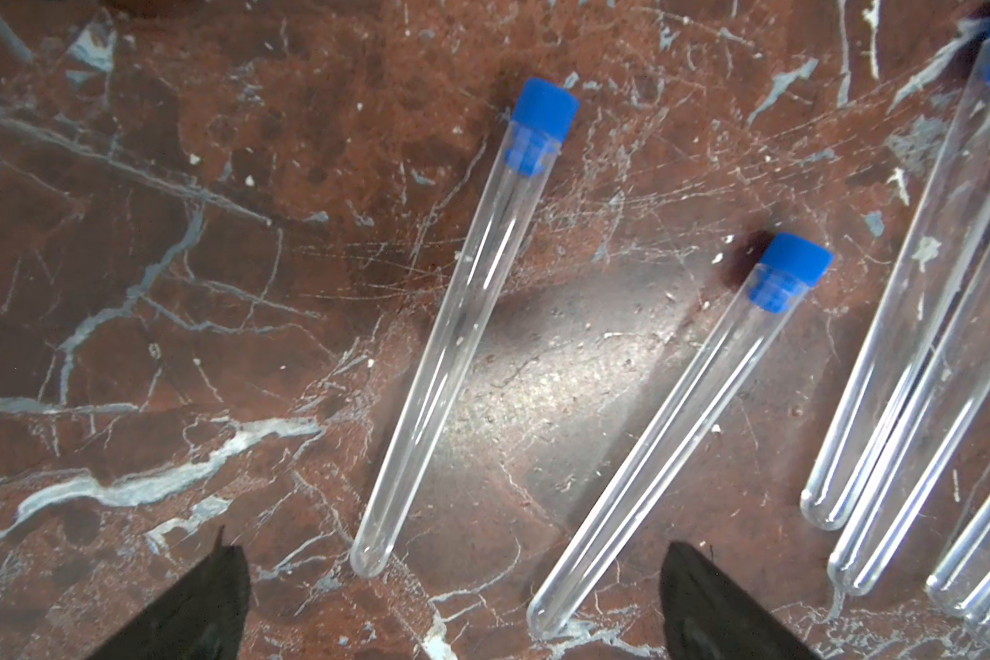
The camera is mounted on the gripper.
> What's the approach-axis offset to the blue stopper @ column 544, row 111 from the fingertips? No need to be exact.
approx. 6 cm
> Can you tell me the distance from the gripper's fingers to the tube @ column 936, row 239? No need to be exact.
approx. 18 cm
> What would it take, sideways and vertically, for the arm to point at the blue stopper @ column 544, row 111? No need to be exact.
right by 2 cm / up by 8 cm
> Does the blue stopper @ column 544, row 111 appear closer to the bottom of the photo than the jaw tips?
no
